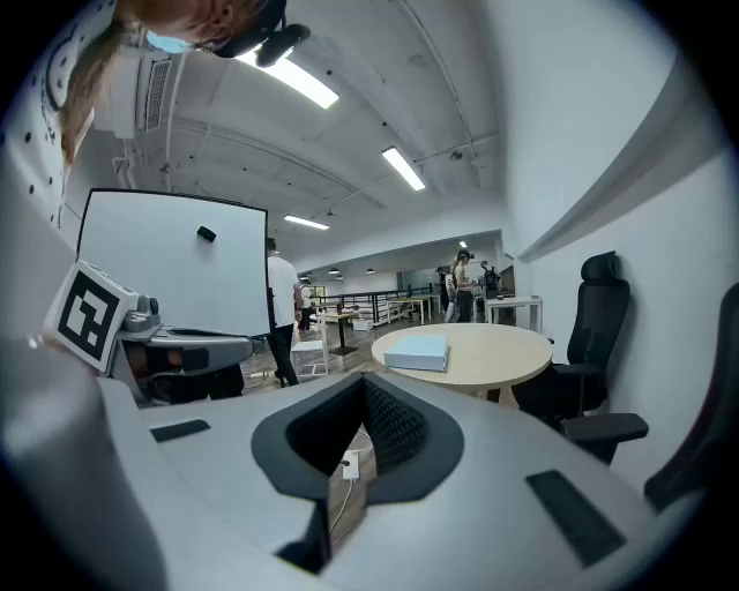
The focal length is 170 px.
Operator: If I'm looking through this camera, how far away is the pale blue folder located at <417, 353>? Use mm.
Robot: Approximately 648 mm.
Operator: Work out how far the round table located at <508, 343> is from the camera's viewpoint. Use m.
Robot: Its depth is about 0.727 m.
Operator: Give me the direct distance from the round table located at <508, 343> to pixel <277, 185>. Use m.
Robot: They're about 4.673 m apart.
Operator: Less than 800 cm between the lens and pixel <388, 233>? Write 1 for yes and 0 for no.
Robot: 1
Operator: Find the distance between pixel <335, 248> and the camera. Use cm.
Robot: It's about 582.8 cm away.
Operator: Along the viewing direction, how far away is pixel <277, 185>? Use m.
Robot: Roughly 3.426 m.
